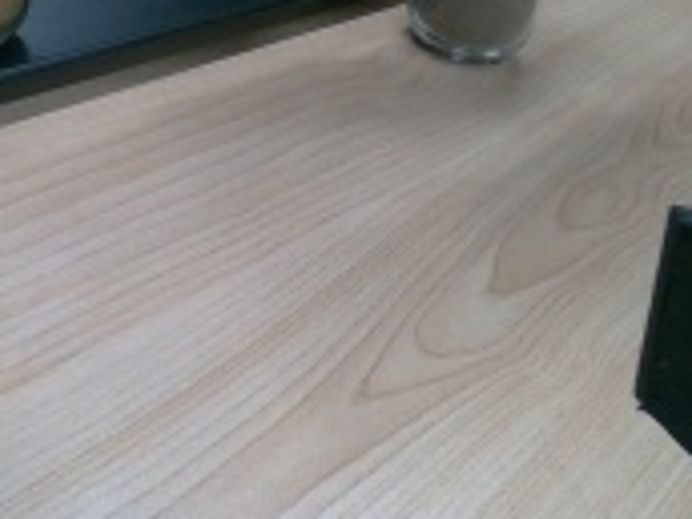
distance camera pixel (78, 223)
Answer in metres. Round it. Somewhere near 0.26 metres.
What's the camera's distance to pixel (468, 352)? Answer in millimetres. Close to 262 millimetres.
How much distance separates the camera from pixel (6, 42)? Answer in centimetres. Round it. 32 centimetres, roughly.
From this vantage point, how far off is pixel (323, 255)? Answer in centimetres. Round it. Estimated at 28 centimetres.
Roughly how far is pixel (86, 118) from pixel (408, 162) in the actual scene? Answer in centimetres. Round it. Looks like 12 centimetres.
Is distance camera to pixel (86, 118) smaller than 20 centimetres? no
